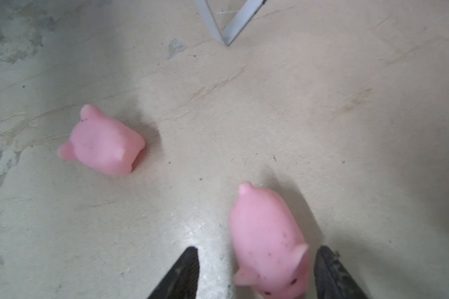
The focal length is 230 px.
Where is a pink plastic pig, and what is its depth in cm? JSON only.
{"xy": [102, 143], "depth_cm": 12.8}
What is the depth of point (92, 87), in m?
0.180
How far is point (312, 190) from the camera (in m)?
0.120
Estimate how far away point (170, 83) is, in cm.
16.5
